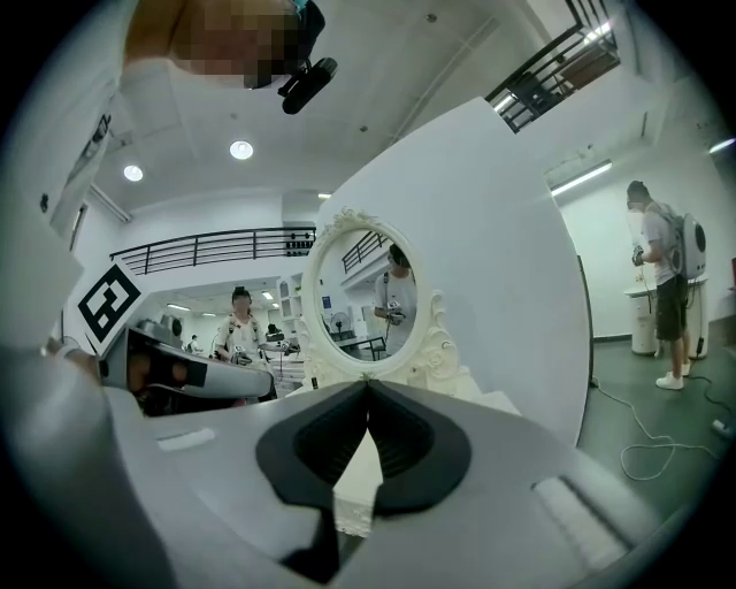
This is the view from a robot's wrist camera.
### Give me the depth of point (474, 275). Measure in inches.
26.6 in

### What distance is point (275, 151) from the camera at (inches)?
131.3 in

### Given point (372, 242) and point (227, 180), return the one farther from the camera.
Point (227, 180)

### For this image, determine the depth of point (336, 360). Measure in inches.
27.4 in

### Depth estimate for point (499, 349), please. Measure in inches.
22.6 in

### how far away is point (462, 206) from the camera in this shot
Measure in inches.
27.4 in

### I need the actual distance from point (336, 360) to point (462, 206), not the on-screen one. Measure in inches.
35.2 in

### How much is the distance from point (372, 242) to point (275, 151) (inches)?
191.4 in

